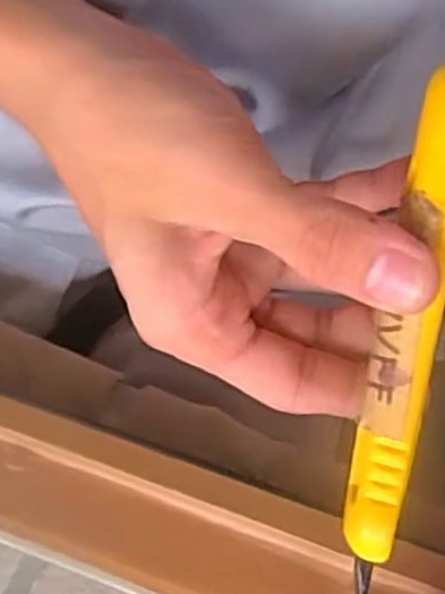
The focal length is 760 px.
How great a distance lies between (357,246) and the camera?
0.179 m

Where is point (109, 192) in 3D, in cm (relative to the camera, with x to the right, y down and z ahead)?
(-2.9, -2.6, 19.2)

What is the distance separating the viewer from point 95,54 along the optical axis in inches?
7.48

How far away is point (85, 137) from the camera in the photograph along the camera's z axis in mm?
191

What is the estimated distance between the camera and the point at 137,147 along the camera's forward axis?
0.185m

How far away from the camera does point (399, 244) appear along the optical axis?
17.9cm

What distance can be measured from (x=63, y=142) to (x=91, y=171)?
0.012m

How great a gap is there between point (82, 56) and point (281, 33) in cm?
8.4

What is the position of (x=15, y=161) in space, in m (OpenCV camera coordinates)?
(-0.081, -0.053, 0.297)

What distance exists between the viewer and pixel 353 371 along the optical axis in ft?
0.724

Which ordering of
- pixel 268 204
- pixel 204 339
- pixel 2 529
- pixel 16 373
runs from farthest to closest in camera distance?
pixel 16 373 > pixel 2 529 > pixel 204 339 > pixel 268 204

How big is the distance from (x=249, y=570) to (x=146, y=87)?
0.148 meters

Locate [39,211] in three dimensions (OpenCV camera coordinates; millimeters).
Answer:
(-72, -34, 298)

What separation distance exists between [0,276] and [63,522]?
0.124 metres

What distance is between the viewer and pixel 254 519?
0.776ft

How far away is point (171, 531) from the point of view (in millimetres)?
241

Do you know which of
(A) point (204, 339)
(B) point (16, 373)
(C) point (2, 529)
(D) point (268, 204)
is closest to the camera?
(D) point (268, 204)

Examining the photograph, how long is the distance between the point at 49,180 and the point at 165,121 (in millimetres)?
121

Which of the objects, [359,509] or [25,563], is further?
[25,563]

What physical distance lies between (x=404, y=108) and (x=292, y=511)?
0.178 meters

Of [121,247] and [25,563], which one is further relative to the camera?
[25,563]

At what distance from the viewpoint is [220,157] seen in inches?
7.13

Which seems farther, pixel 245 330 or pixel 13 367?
pixel 13 367
